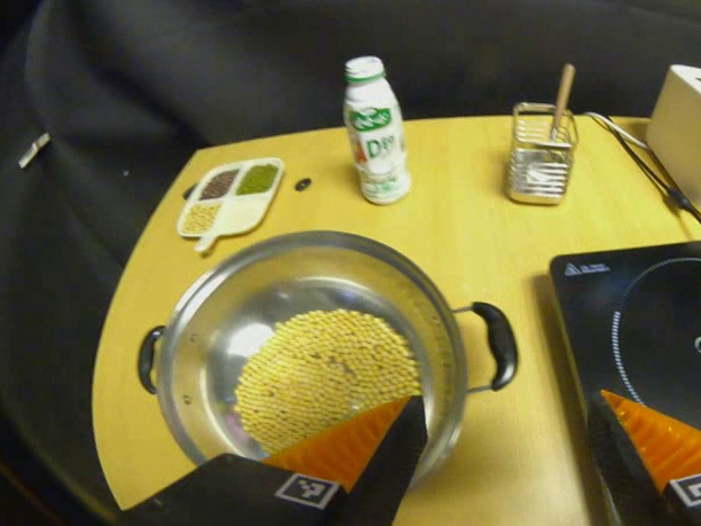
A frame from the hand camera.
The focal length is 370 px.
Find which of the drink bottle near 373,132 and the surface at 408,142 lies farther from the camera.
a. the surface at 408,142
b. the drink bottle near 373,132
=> a
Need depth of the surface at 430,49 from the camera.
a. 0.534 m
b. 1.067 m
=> a
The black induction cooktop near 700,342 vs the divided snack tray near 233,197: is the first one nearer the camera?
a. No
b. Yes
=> b
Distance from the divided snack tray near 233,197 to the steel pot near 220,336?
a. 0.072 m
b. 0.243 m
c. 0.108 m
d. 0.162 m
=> b
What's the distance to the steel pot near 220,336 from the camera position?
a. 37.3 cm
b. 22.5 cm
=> a
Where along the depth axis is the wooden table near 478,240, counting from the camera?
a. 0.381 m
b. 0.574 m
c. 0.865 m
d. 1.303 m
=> a
